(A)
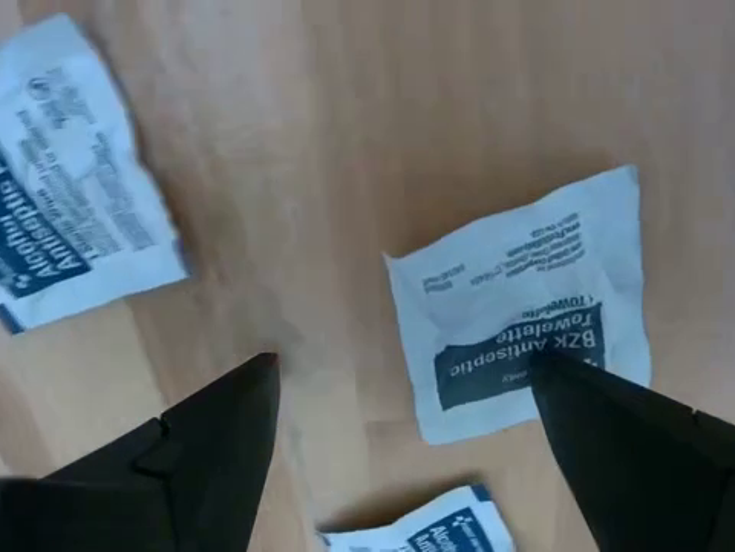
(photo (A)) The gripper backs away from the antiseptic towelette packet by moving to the left.
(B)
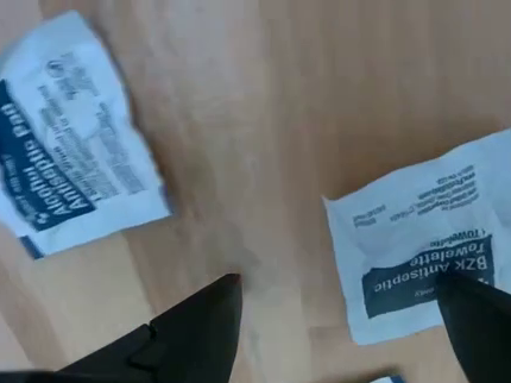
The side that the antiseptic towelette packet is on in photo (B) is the right.
